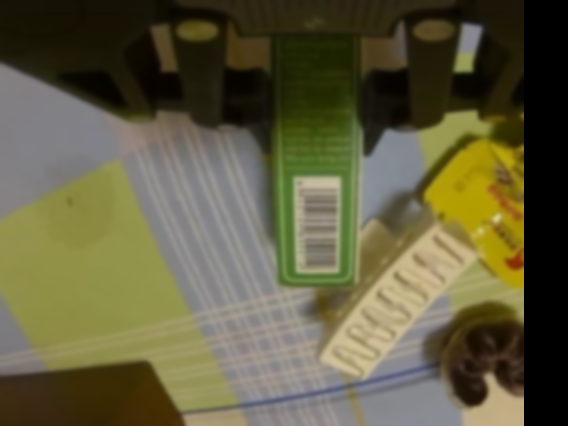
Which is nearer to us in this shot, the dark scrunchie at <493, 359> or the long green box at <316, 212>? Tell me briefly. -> The long green box is closer to the camera.
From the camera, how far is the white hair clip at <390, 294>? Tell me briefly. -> I'd say 16.3 cm.
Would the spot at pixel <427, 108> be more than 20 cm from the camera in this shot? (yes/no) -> No
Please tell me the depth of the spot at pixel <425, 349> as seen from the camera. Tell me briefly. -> Maybe 21.5 cm.
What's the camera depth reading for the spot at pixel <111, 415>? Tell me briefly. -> It's roughly 19.9 cm from the lens.
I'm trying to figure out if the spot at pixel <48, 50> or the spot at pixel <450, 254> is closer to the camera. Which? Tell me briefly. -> the spot at pixel <48, 50>
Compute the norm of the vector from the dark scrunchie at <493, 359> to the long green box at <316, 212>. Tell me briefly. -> About 13.2 cm, straight-line.
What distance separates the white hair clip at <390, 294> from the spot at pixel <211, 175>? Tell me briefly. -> Estimated: 10.2 cm.
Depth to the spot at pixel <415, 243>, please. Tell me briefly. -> 14.9 cm from the camera.
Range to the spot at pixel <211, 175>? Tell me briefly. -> About 20.0 cm.
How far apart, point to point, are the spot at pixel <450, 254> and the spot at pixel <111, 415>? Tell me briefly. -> Somewhere around 19.6 cm.
